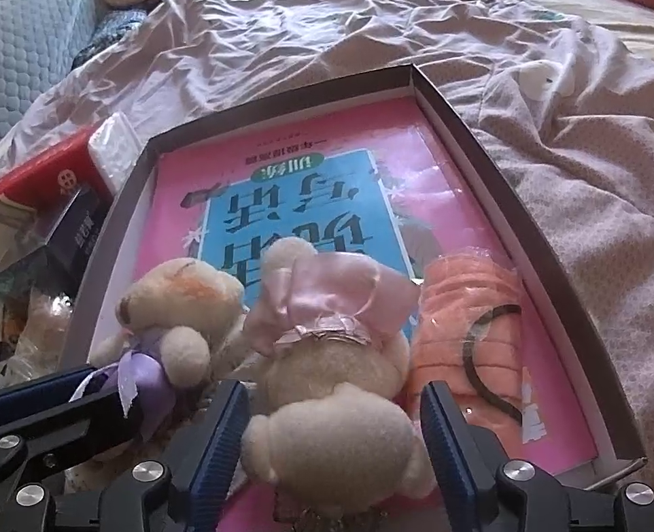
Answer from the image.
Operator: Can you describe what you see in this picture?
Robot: Gripper jaws reach toward small stuffed toys in a shallow box with a pink book and an orange wrapped bundle, all on a rumpled patterned sheet.
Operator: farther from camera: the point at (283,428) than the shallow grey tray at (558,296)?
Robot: nope
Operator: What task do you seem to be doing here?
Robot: I seem to be picking up or placing a small stuffed toy at the shallow box.
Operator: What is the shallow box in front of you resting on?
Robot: A patterned bedsheet
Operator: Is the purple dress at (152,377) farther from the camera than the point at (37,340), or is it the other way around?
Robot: the point at (37,340)
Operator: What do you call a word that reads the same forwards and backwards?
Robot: A palindrome
